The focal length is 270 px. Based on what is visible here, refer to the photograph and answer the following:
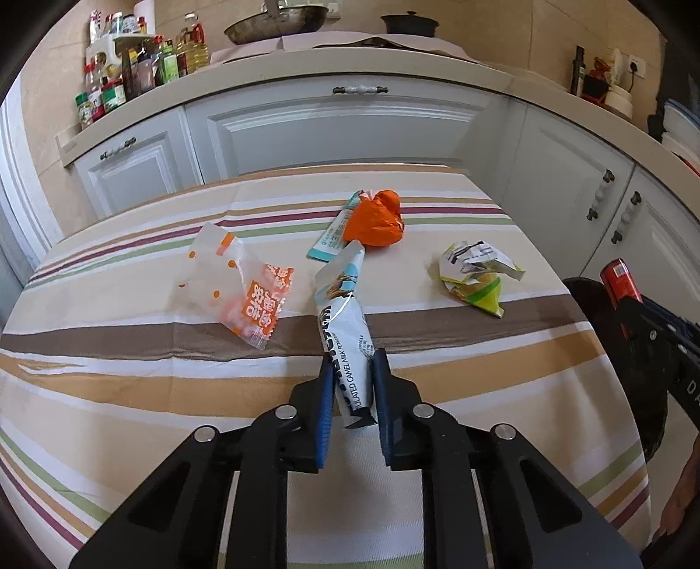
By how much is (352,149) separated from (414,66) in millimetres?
254

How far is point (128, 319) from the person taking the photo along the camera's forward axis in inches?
6.11

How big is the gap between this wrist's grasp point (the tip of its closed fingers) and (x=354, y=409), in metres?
0.03

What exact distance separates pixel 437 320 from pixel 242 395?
0.12 meters

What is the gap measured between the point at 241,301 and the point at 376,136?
1.870ft

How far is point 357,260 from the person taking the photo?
5.73 inches

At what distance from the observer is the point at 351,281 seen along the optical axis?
13.6 cm

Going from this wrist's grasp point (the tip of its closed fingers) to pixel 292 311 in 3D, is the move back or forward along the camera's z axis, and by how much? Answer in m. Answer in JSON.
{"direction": "forward", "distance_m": 0.033}

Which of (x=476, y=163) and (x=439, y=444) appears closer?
(x=439, y=444)

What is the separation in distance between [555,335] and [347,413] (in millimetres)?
150

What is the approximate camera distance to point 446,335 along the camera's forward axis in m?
0.15

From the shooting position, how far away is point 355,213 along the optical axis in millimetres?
187

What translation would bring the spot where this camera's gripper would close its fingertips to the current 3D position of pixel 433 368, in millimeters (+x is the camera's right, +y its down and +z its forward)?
(43, 5, 6)

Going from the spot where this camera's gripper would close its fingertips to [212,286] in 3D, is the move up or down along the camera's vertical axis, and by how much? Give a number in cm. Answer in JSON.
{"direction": "up", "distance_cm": 3.9}

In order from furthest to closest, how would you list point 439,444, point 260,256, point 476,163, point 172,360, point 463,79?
point 476,163 > point 463,79 > point 260,256 > point 172,360 > point 439,444

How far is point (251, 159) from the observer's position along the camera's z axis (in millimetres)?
538

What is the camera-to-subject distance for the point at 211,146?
48.7cm

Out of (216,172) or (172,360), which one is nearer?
(172,360)

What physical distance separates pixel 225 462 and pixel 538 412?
152mm

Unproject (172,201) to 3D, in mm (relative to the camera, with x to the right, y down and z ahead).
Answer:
(-242, -124, 282)

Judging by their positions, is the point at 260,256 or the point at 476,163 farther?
the point at 476,163

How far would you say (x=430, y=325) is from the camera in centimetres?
15.6

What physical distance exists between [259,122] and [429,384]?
598 mm

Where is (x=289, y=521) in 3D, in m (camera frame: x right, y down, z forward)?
(-0.028, 0.100, 0.084)

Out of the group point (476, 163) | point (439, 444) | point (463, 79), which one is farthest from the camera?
point (476, 163)

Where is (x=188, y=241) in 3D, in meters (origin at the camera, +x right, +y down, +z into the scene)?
(-0.158, -0.050, 0.218)

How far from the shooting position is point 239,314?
0.14 metres
